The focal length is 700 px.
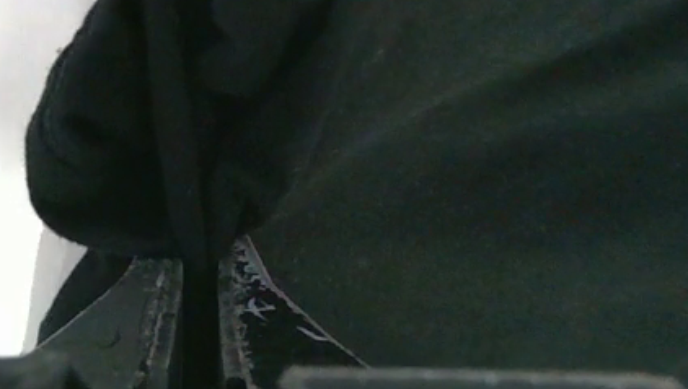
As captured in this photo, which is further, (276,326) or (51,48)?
(51,48)

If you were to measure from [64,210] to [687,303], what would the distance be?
163mm

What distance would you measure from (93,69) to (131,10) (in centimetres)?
1.3

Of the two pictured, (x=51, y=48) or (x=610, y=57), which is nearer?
(x=51, y=48)

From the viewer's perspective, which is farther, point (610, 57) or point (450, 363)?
point (450, 363)

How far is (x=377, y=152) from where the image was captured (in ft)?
0.532

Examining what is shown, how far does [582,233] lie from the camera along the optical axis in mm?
188

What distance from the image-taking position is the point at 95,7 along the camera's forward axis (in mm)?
128

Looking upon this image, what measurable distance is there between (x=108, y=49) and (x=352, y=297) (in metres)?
0.085

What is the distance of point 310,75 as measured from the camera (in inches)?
5.68

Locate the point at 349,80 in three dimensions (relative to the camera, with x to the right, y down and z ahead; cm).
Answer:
(0.1, -2.4, 14.9)

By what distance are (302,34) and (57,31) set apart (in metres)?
0.051

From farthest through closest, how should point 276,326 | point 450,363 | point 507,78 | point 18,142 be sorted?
point 450,363 > point 507,78 > point 18,142 > point 276,326

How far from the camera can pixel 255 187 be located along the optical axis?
145mm

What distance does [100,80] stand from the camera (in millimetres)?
123

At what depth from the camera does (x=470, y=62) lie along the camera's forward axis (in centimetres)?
16.0

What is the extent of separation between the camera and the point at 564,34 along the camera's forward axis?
16.4 centimetres

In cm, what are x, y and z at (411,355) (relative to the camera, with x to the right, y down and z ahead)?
(1.6, 4.1, 18.6)

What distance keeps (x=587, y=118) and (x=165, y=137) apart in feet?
0.332

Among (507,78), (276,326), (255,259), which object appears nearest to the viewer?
(276,326)

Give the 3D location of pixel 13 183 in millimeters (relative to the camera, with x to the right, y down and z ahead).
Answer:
(-74, -2, 148)

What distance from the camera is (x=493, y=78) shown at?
0.163 metres

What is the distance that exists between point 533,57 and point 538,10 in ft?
0.034
